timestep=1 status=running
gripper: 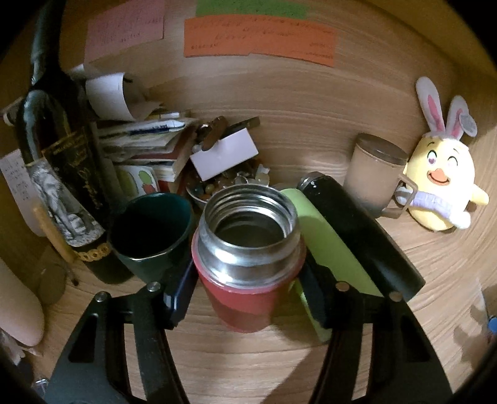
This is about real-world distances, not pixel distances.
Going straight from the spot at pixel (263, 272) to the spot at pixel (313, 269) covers 1.2 inches.
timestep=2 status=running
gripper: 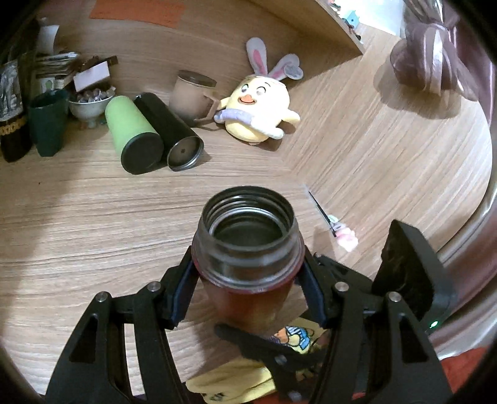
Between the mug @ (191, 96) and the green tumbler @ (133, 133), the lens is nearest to the green tumbler.
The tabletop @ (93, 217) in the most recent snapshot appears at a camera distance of 6.3 inches.
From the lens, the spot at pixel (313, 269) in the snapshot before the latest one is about 3.6 inches away.
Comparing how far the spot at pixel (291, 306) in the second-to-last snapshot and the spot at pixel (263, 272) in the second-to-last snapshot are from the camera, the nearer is the spot at pixel (263, 272) in the second-to-last snapshot.
